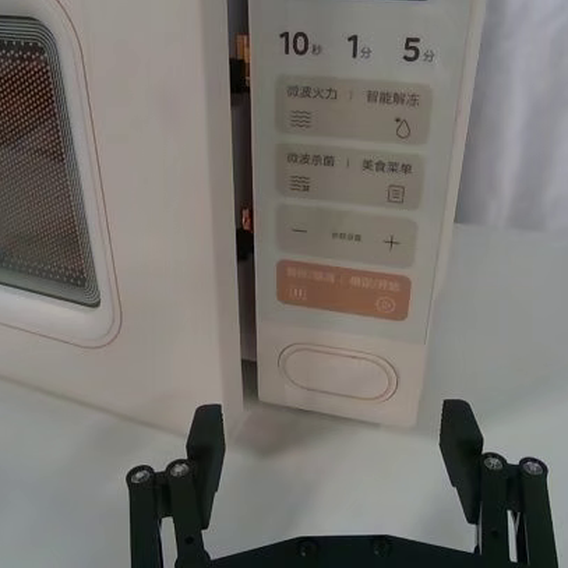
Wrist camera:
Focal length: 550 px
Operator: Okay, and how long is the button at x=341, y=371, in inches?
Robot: 2.2 inches
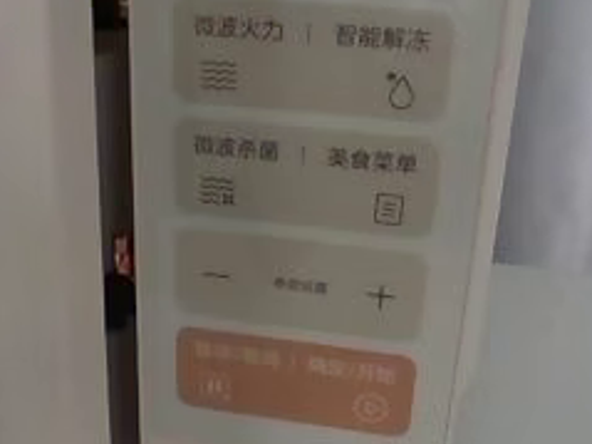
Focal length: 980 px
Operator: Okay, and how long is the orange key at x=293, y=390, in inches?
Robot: 2.3 inches
